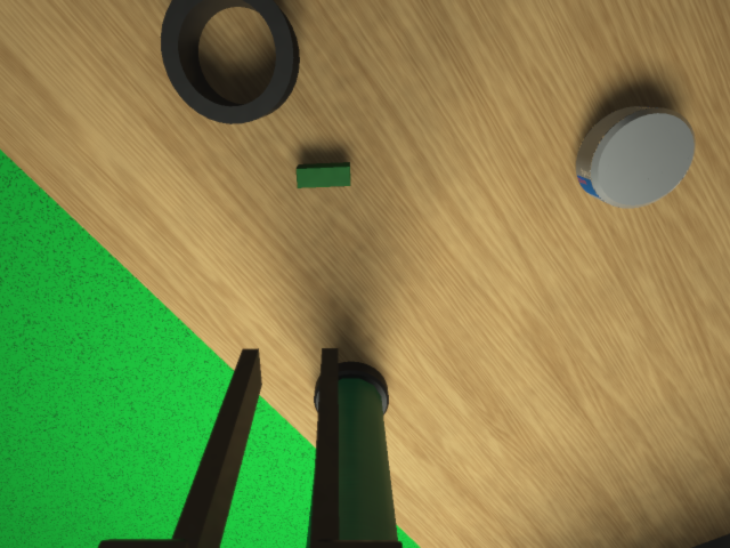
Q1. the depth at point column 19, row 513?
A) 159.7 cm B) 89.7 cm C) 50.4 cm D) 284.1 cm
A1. A)

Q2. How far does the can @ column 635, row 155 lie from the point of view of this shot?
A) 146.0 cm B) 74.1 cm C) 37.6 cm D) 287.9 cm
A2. C)

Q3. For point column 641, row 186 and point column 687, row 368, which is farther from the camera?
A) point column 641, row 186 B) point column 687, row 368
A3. B)

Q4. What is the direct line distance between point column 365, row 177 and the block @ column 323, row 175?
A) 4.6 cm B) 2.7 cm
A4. A)

